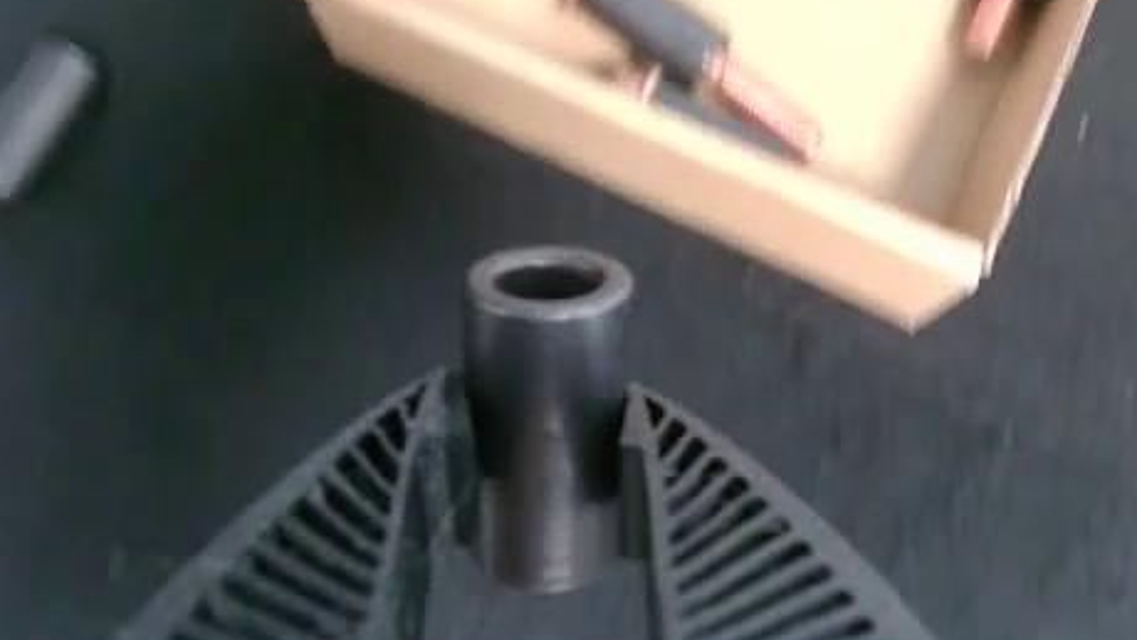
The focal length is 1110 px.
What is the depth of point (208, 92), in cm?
26.5
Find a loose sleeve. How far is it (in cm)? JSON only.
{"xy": [28, 114], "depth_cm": 24.9}
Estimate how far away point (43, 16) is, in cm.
26.7
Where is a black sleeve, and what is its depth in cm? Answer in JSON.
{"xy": [547, 413], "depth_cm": 12.2}
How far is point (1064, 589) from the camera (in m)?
0.238
